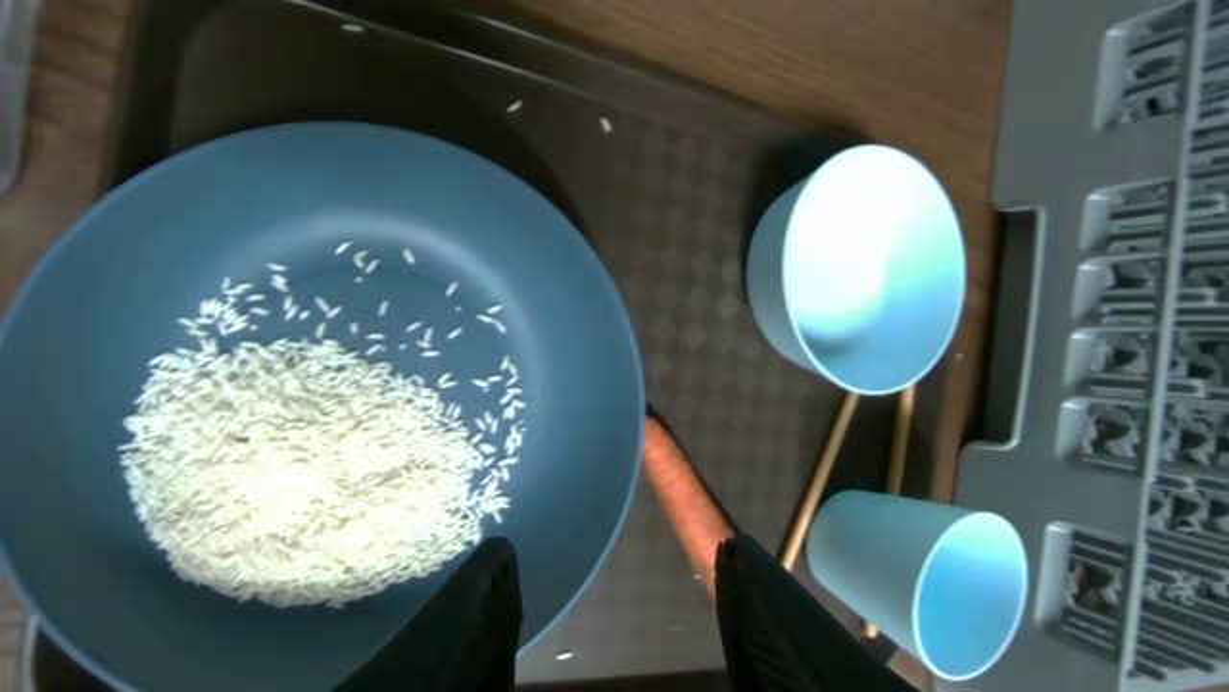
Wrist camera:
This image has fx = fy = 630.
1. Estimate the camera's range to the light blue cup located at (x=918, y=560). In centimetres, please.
26.9 cm
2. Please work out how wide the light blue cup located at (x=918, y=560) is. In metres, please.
0.066 m
